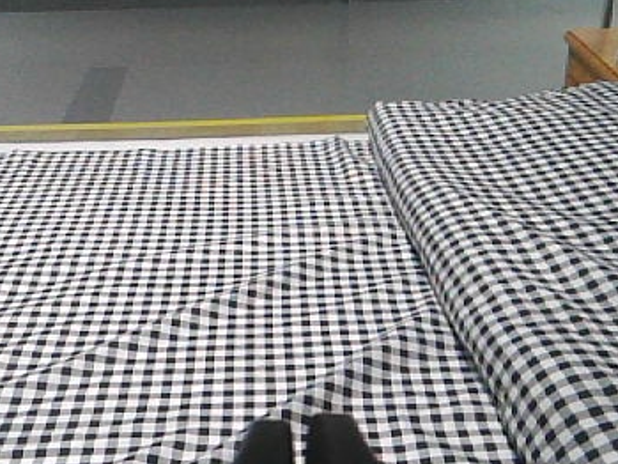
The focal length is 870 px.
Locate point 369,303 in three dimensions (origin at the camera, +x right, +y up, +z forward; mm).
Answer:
(70, -84, 1013)

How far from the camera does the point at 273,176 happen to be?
136.6cm

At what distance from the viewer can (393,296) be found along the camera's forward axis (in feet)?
3.359

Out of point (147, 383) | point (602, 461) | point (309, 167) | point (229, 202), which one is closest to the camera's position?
point (602, 461)

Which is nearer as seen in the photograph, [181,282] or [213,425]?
[213,425]

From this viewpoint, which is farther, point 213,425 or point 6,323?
point 6,323

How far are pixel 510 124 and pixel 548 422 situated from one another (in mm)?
680

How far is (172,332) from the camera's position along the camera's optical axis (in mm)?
970

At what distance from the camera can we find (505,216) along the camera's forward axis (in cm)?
103.3

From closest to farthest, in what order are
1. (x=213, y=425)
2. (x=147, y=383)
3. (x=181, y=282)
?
(x=213, y=425)
(x=147, y=383)
(x=181, y=282)

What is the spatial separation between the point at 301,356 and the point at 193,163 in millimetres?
584

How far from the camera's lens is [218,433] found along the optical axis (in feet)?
2.676

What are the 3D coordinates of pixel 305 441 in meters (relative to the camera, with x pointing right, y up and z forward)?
(0.000, -0.025, 0.105)

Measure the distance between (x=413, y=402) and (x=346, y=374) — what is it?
0.076 metres

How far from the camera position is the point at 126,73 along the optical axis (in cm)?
377.2

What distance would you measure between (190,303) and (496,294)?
0.357 meters

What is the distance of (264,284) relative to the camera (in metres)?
1.056

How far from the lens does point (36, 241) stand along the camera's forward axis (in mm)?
1183

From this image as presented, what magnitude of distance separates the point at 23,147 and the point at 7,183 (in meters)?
0.148

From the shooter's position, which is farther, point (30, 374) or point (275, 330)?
point (275, 330)

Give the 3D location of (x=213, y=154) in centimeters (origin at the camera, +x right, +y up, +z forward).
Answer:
(-16.0, 12.8, 145.7)

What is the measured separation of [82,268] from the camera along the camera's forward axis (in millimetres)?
1110

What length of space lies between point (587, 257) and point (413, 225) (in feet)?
0.842
